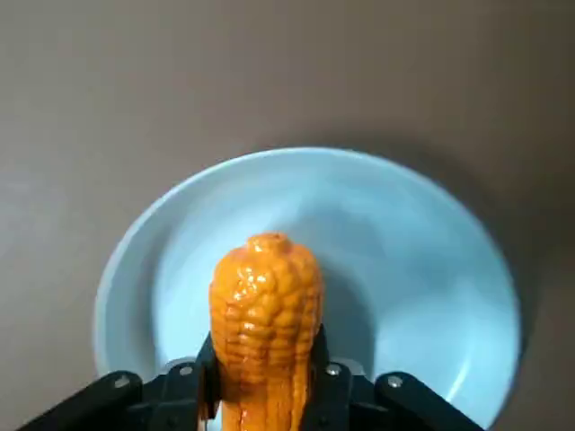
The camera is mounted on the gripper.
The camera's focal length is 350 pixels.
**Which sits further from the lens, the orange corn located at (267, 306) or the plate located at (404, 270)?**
the plate

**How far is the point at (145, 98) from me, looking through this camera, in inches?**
5.8 in

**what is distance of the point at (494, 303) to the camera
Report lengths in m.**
0.155 m

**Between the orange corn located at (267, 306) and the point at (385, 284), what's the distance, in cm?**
7.7 cm

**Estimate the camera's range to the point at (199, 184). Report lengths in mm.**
146 mm

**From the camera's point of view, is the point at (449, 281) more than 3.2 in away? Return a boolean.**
true

